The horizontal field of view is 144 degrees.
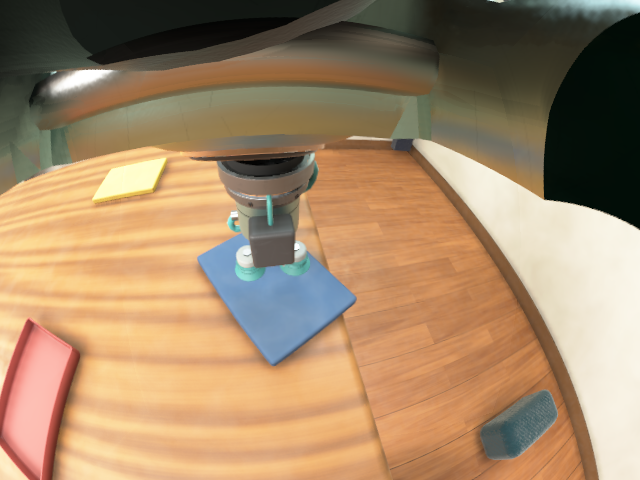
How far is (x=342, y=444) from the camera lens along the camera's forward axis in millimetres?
197

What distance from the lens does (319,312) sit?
0.284m

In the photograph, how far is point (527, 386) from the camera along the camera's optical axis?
0.889 meters

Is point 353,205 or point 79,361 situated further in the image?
point 353,205

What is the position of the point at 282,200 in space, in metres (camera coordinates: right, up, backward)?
(-0.025, 0.026, -0.166)

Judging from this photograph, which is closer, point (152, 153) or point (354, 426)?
point (354, 426)

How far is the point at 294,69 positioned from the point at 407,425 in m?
1.172

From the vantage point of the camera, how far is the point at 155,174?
0.441 m

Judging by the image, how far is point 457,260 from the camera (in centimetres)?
145.5

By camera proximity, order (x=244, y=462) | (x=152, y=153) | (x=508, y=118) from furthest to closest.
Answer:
(x=152, y=153)
(x=244, y=462)
(x=508, y=118)

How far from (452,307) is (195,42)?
4.790 ft

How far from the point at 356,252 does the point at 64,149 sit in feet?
4.682

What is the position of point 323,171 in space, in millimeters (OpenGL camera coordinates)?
(27, 537, -1953)

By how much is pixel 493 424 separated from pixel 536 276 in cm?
91.2

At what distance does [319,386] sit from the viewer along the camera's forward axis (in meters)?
0.239

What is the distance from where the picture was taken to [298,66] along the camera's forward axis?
21 mm

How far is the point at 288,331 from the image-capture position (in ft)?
0.868

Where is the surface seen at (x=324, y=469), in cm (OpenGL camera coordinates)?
(0.4, -22.3, -17.8)

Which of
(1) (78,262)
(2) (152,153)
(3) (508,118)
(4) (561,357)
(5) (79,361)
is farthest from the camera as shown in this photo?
(4) (561,357)

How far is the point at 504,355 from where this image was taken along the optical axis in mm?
1025

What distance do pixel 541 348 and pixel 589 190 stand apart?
180.2cm

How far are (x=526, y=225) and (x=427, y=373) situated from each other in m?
1.058

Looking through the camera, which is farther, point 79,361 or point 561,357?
point 561,357
